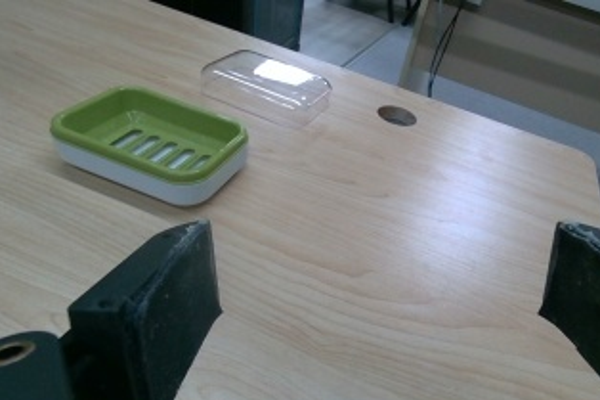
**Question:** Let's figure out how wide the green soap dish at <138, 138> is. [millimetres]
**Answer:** 135 mm

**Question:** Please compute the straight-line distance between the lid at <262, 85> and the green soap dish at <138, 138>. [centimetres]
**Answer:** 14.3 cm

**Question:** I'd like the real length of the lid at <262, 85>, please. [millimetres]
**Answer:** 130 mm

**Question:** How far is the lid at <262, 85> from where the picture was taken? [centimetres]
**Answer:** 43.9 cm

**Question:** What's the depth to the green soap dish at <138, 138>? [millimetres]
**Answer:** 353 mm

